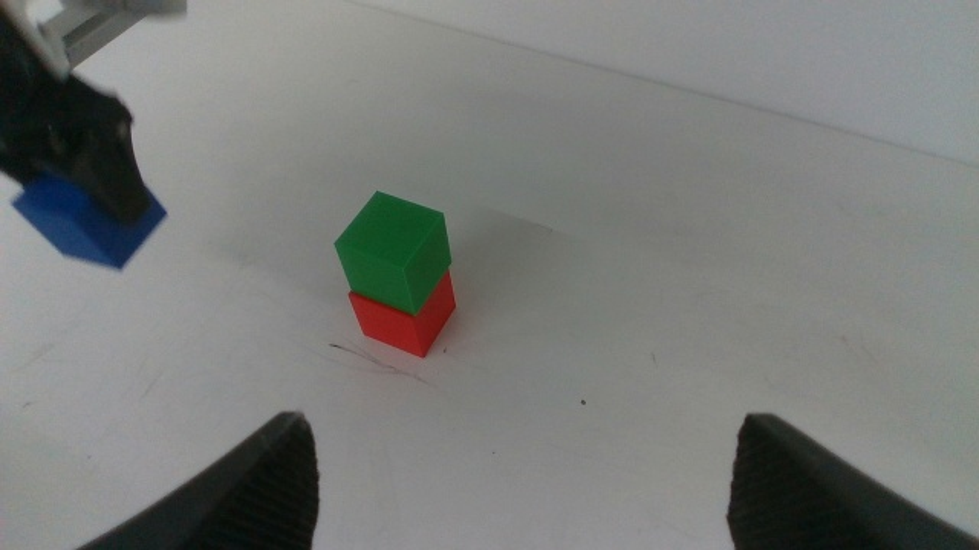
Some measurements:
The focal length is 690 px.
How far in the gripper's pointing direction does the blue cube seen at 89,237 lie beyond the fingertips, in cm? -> 26cm from the fingertips.
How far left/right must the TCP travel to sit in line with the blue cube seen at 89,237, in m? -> 0.23m left or so.
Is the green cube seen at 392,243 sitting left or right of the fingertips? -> Going by the photo, left.
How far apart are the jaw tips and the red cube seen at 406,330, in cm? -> Looks like 35cm.
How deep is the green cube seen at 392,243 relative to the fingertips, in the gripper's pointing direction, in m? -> Close to 0.29m.
